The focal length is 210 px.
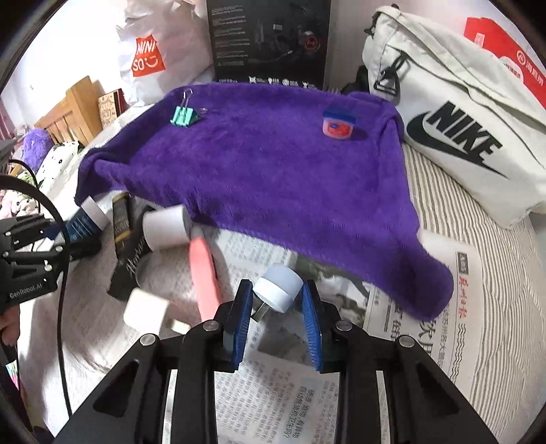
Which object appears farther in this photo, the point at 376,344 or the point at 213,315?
the point at 213,315

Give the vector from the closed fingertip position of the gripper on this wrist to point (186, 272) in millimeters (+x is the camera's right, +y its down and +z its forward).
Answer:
(-67, -8, 10)

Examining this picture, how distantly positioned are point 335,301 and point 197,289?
0.290 feet

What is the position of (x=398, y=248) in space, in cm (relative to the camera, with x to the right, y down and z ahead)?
(6.9, 0.9, 10.7)

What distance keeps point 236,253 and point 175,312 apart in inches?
2.35

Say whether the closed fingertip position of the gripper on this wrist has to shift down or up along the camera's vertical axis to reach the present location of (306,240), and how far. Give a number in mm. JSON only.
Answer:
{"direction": "up", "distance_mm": 31}

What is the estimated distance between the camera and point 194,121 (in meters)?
0.244

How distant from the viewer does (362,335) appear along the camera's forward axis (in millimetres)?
68

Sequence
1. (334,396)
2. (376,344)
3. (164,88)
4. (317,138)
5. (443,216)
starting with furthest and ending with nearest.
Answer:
(164,88), (317,138), (443,216), (334,396), (376,344)

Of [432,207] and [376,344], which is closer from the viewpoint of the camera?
[376,344]

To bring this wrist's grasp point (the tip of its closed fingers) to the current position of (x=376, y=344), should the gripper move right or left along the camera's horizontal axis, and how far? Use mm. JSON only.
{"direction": "right", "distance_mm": 37}

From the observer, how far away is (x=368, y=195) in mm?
169

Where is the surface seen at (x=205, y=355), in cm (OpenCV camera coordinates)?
(-2.4, 4.1, 5.9)

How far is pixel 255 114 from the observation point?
0.248m

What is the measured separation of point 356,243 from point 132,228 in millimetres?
181

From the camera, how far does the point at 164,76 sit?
263mm

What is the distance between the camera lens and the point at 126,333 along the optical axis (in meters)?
0.110

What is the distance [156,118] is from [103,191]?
0.134m

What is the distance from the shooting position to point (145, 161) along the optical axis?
205mm

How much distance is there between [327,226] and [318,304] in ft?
0.150

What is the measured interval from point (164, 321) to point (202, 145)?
0.616 ft

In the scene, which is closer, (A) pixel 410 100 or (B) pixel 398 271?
(B) pixel 398 271

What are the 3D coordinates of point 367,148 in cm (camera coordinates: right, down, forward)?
(10.0, -9.4, 20.6)

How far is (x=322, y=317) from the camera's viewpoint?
82 millimetres

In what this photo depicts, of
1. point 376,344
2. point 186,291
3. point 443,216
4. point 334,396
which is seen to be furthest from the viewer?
point 443,216

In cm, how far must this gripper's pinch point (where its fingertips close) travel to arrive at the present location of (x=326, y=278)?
3.3

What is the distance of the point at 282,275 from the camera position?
0.113 metres
